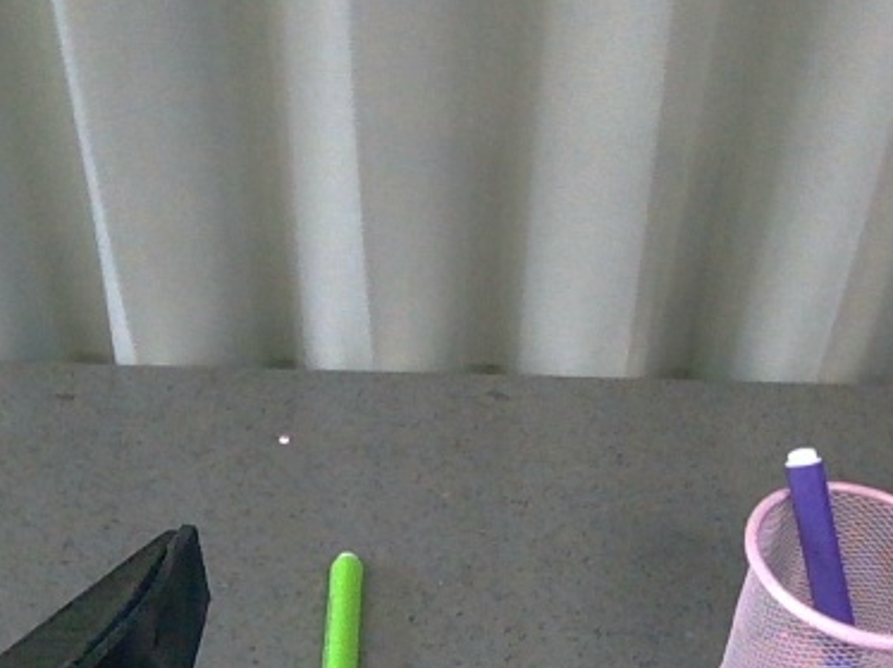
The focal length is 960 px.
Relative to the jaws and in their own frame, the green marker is 8.0 cm left, 25.6 cm down and 25.3 cm forward.
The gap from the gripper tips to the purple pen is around 31.0 cm.
